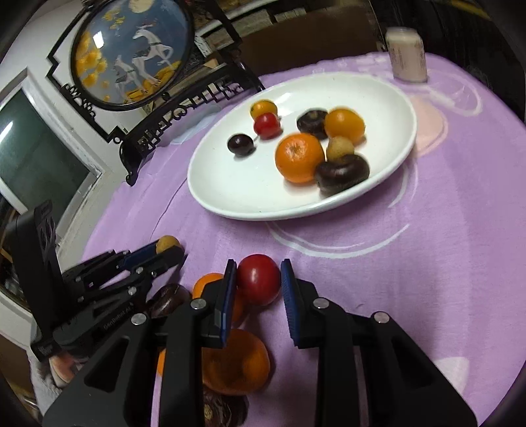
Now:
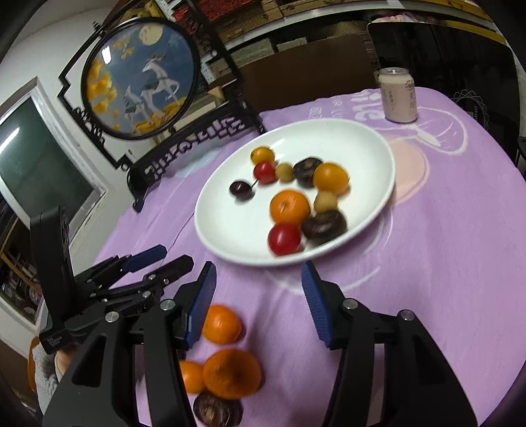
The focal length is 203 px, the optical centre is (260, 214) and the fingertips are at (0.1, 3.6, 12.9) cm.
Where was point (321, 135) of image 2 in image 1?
[328, 89]
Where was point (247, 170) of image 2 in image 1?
[247, 127]
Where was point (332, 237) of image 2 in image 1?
[354, 183]
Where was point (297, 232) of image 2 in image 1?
[310, 177]
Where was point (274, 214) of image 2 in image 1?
[281, 160]
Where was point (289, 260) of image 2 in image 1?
[302, 211]
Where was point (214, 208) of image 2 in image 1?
[210, 165]
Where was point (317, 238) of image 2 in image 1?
[336, 184]
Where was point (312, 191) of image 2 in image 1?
[323, 139]
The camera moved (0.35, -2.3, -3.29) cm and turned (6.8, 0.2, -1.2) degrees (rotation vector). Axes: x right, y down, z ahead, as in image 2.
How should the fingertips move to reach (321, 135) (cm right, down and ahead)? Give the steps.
Match in image 1: (328, 89)
Lens distortion: too large to triangulate
Estimated depth: about 28.8 cm
Right of the camera: about 9.6 cm
Down from the camera: about -12.4 cm
From the fingertips = (right, down, depth) - fingertips = (9.6, -12.4, 28.8) - (0.1, 3.6, 12.9) = (9.5, -16.0, 15.9) cm
Between the fingers? no
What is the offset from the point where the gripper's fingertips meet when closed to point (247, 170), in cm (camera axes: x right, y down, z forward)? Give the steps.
Match in image 1: (247, 127)
Lens distortion: too large to triangulate
Estimated depth: about 32.0 cm
Right of the camera = (x - centre x) * depth / focal length = (247 - 260) * 32.0 / 203 = -2.0 cm
Down from the camera = (y - centre y) * depth / focal length = (170 - 214) * 32.0 / 203 = -6.9 cm
From the fingertips = (right, down, depth) - fingertips = (-2.0, -6.9, 32.0) - (0.1, 3.6, 12.9) = (-2.1, -10.5, 19.1) cm
Between the fingers? no
